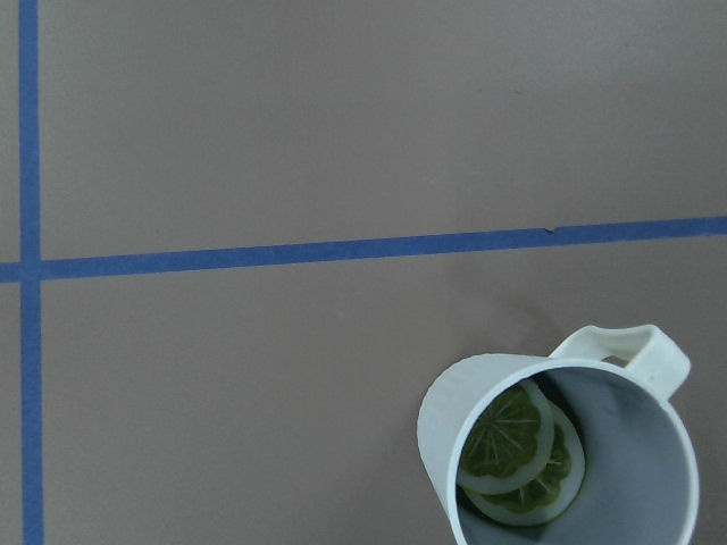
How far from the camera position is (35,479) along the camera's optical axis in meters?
0.26

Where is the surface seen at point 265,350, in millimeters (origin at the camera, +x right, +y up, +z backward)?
(-50, -38, -268)

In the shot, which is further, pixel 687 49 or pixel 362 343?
pixel 687 49

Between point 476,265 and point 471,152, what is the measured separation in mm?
60

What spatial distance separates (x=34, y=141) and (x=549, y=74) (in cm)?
27.5

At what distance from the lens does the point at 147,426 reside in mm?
262

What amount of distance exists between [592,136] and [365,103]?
124mm

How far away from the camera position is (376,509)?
26.2 cm

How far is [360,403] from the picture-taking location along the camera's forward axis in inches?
10.51

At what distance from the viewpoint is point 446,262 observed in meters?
0.28

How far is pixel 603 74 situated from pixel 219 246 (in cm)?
22.7

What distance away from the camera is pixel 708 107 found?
29.0 centimetres

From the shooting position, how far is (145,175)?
0.899ft

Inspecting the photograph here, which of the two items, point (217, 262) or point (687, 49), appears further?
point (687, 49)

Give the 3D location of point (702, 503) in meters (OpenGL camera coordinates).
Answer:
(0.174, -0.117, -0.269)

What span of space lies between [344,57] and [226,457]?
0.22 meters

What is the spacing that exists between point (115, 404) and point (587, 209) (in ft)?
0.86

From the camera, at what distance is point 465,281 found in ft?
0.90

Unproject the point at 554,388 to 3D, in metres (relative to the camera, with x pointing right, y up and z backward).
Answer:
(0.088, -0.052, -0.244)

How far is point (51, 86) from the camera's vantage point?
0.908ft

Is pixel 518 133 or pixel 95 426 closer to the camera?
pixel 95 426
